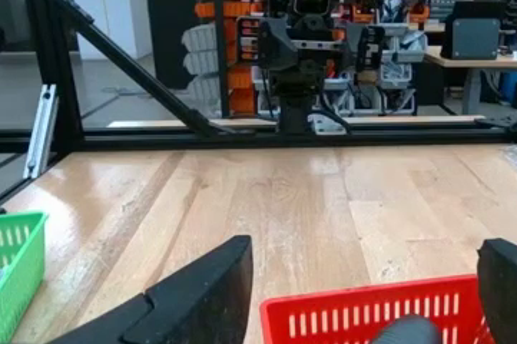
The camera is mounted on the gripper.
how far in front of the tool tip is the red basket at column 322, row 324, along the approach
5.8 in.
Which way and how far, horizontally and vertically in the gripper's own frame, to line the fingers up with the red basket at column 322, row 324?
Left by 0.3 in and down by 5.4 in.
